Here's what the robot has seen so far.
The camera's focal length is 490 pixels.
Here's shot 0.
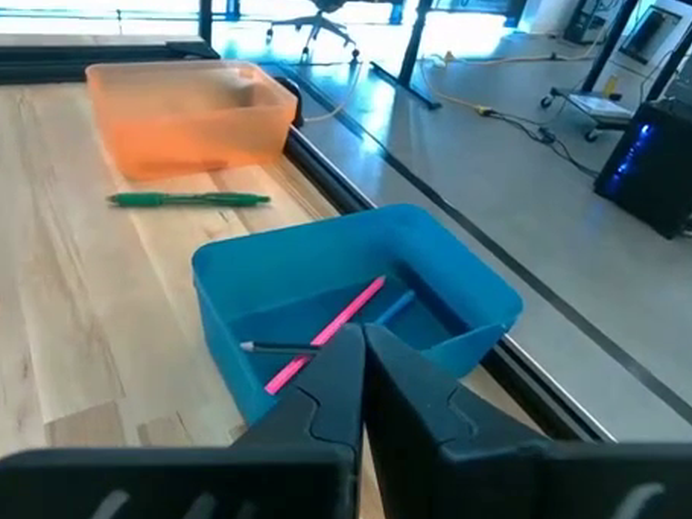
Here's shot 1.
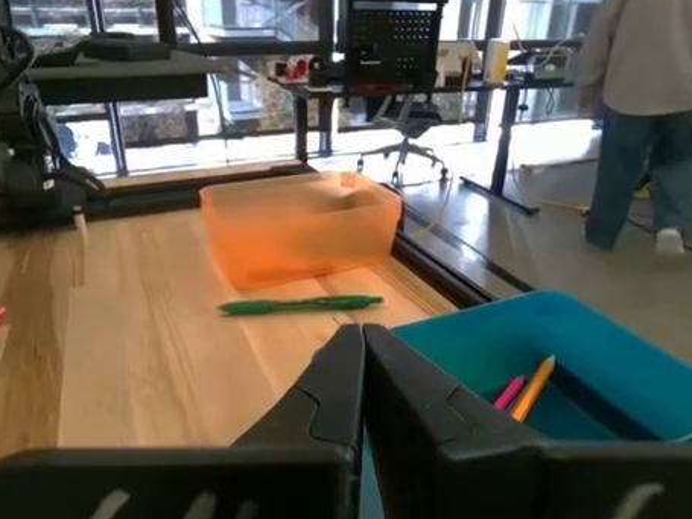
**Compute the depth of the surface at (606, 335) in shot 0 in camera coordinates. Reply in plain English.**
Roughly 181 cm.

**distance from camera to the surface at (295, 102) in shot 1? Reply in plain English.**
Roughly 254 cm.

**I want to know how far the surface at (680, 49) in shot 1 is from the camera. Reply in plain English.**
195 cm from the camera.

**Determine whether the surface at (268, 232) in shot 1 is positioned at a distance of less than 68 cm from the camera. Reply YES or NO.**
YES

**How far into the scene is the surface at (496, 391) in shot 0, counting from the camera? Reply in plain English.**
Roughly 34 cm from the viewpoint.

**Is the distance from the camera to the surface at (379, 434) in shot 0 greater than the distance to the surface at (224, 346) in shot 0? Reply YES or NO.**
NO

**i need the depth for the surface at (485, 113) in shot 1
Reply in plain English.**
The depth is 379 cm.

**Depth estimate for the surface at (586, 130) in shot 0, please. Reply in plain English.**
Looks like 343 cm.

